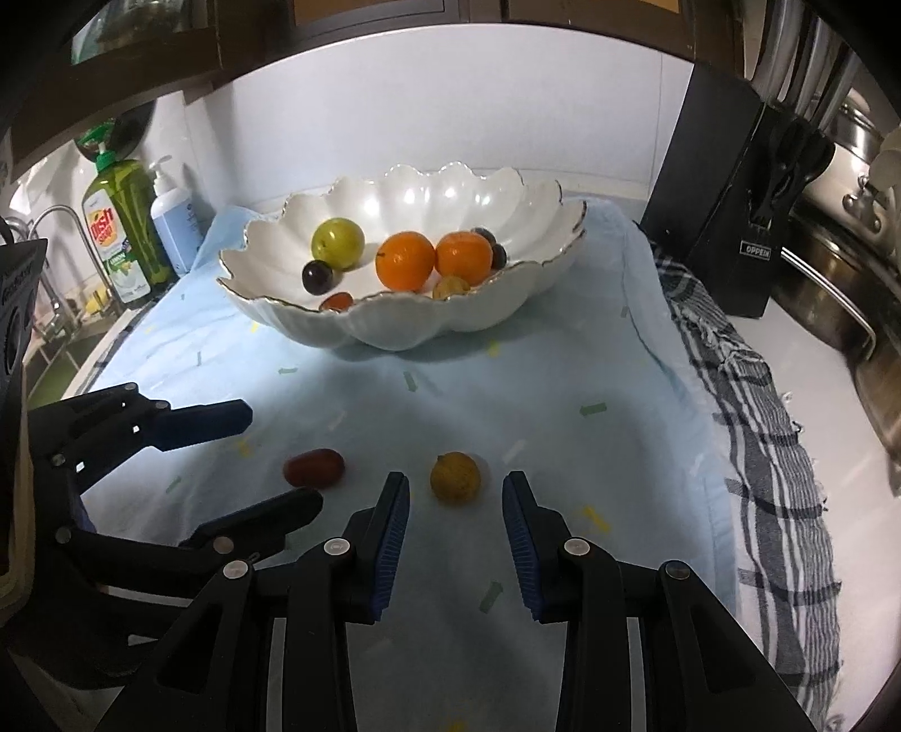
1. If someone viewed this photo upside down, would the black knife block seen at <714, 169> look higher than the small yellow-brown round fruit seen at <455, 478> to them? Format: JSON
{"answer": "no"}
2. If the photo is trimmed a little at a time from the bottom, which of the black knife block seen at <714, 169> or the small yellow-brown round fruit seen at <455, 478> gets cut off first? Format: JSON
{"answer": "the small yellow-brown round fruit"}
3. To set a block down between the dish soap bottle seen at <179, 242> and the black knife block seen at <714, 169> in the image, which side of the black knife block seen at <714, 169> should it go on, left or right? Format: JSON
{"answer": "left"}
4. If the dish soap bottle seen at <179, 242> and the small yellow-brown round fruit seen at <455, 478> swapped places, would the dish soap bottle seen at <179, 242> end up farther from the camera than it is now? Format: JSON
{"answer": "no"}
5. To separate the black knife block seen at <714, 169> from the small yellow-brown round fruit seen at <455, 478> by inserting the gripper between them, on which side of the small yellow-brown round fruit seen at <455, 478> does it enter in the image, left or right? Format: JSON
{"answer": "right"}
6. In a horizontally flipped copy of this photo, is the dish soap bottle seen at <179, 242> to the right or left of the small yellow-brown round fruit seen at <455, 478>? Format: JSON
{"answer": "right"}
